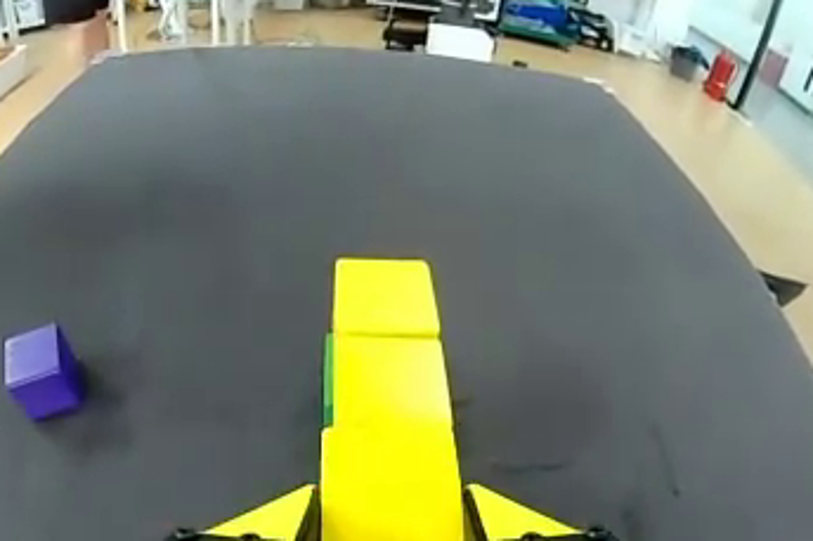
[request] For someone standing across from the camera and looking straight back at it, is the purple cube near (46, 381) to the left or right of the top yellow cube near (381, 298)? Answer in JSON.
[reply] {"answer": "right"}
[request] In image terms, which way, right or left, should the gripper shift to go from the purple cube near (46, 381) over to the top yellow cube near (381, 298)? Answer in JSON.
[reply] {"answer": "right"}
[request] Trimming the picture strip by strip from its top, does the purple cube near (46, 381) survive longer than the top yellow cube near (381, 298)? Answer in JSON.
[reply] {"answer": "yes"}
